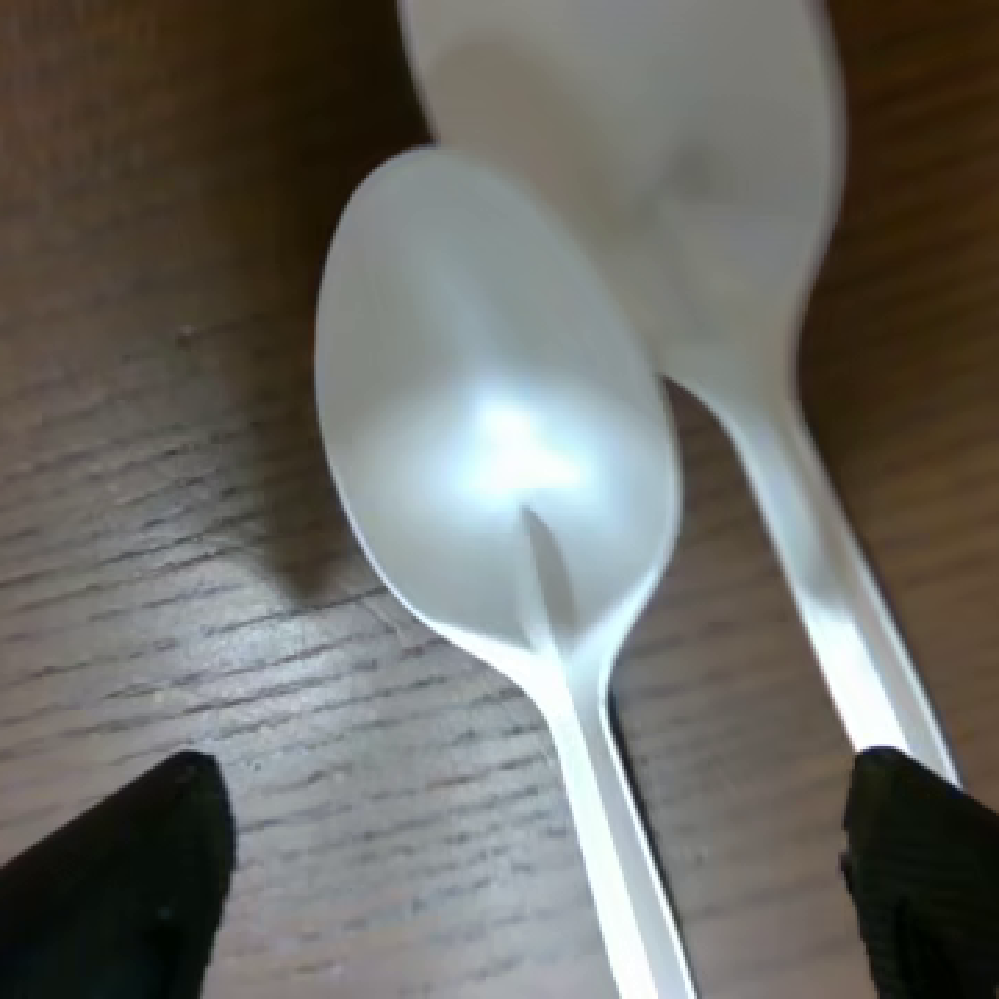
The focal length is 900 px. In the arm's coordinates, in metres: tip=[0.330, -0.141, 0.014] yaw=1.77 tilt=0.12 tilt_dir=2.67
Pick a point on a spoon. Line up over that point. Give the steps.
Spoon: pixel (495, 420)
Spot straight below the gripper: (506, 683)
Error right in the image ≈ -0.001 m
Error up in the image ≈ 0.039 m
Image right, in the arm's axes = (cos(yaw), sin(yaw)) = (cos(1.77), sin(1.77)) = (-0.198, 0.980)
Image up, in the arm's axes = (-sin(yaw), cos(yaw)) = (-0.980, -0.198)
Move = error right × image right + error up × image up = -0.001 × (-0.198, 0.980) + 0.039 × (-0.980, -0.198) = (-0.038, -0.009) m
Target = tip + move = (0.330, -0.141) + (-0.038, -0.009) = (0.292, -0.150) m
Length of the move = √((-0.038)² + (-0.009)²) = 0.039 m
Already lined up (within 0.02 m)? 0.039 ≥ 0.02, so no
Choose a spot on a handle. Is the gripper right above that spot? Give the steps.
Handle: pixel (883, 711)
Spot straight below the gripper: (506, 683)
Error right in the image ≈ 0.053 m
Error up in the image ≈ -0.006 m
Image right, in the arm's axes = (cos(yaw), sin(yaw)) = (cos(1.77), sin(1.77)) = (-0.198, 0.980)
Image up, in the arm's axes = (-sin(yaw), cos(yaw)) = (-0.980, -0.198)
Move = error right × image right + error up × image up = 0.053 × (-0.198, 0.980) + (-0.006) × (-0.980, -0.198) = (-0.005, 0.053) m
Target = tip + move = (0.330, -0.141) + (-0.005, 0.053) = (0.325, -0.088) m
Length of the move = √((-0.005)² + 0.053²) = 0.053 m
Lined up (within 0.02 m)? 0.053 ≥ 0.02, so no
